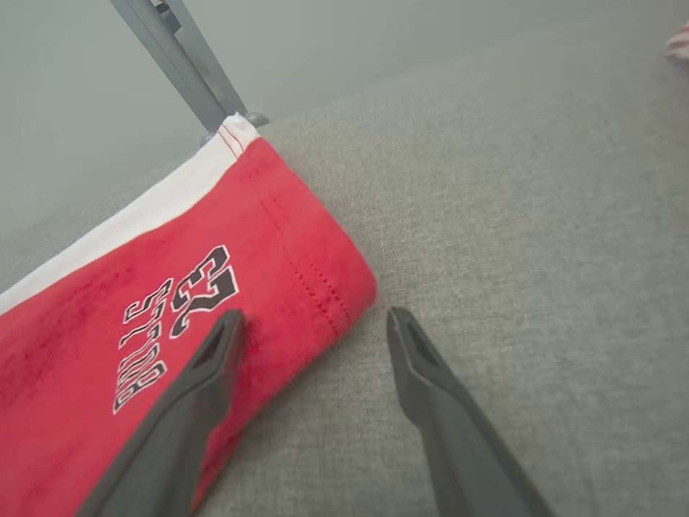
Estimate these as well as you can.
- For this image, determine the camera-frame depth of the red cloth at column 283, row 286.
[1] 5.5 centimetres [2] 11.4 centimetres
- 2
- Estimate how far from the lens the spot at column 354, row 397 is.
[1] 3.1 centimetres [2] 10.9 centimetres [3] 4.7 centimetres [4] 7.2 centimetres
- 2
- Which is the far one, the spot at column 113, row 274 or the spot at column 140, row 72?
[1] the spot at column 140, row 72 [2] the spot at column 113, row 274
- 1
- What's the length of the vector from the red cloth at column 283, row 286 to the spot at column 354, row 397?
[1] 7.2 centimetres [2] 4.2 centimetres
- 2
